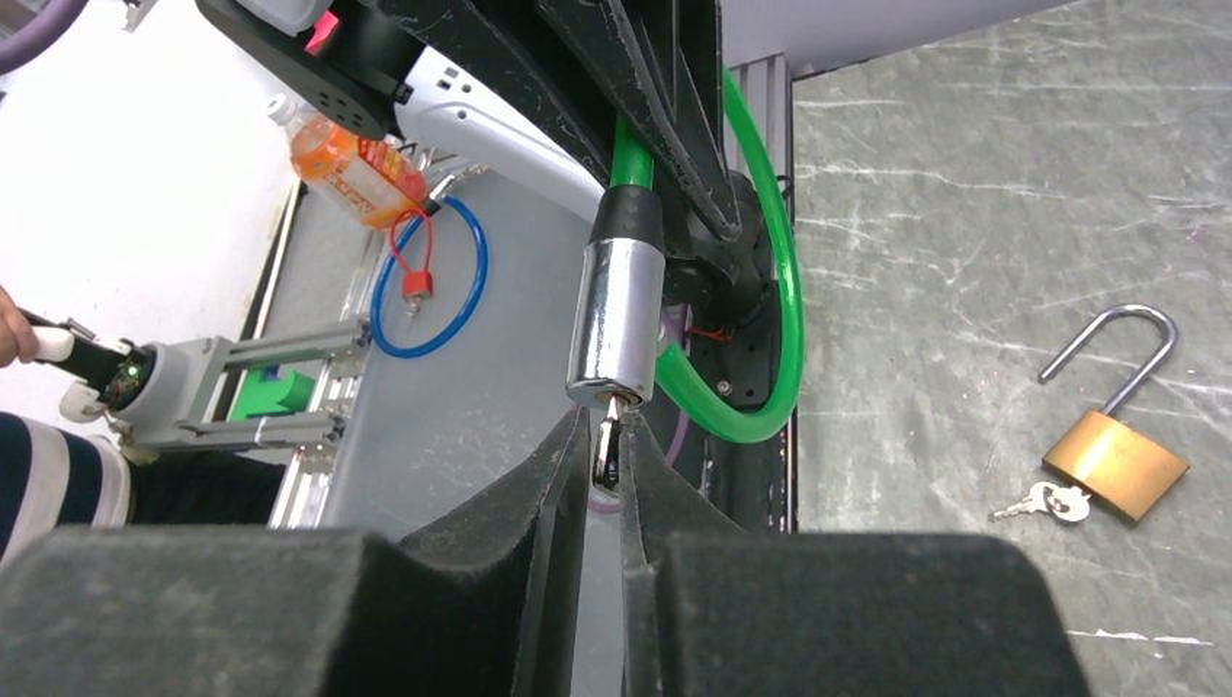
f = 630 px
Question: Working up from the photo's lower edge, would the thin key at x=1033, y=504 be met sooner than the cylinder at x=613, y=352? Format: JSON
Answer: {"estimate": "yes"}

Question: If a push sent the brass padlock sliding toward the cylinder at x=613, y=352, which direction would it head from the camera's viewpoint, left or right? Format: JSON
Answer: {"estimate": "left"}

Question: If a tool sweeps the cylinder at x=613, y=352 leftward in the camera image, does the cylinder at x=613, y=352 get closer to the brass padlock? Format: JSON
Answer: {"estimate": "no"}

